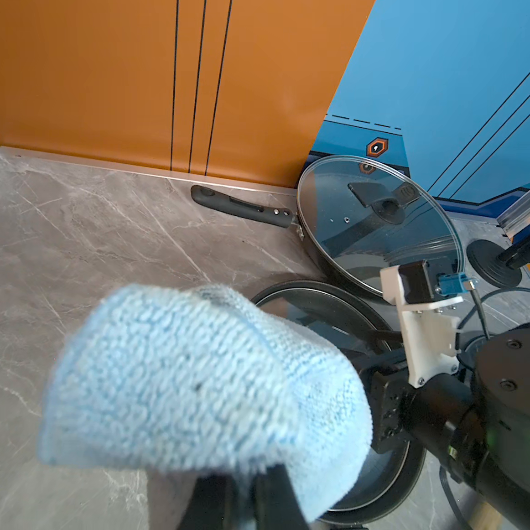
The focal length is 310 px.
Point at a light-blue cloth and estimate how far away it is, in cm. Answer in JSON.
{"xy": [191, 383], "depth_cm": 7.2}
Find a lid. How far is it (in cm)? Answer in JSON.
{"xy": [373, 220], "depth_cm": 52.3}
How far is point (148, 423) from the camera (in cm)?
7.0
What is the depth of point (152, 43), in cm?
46.3
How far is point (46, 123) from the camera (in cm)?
55.1
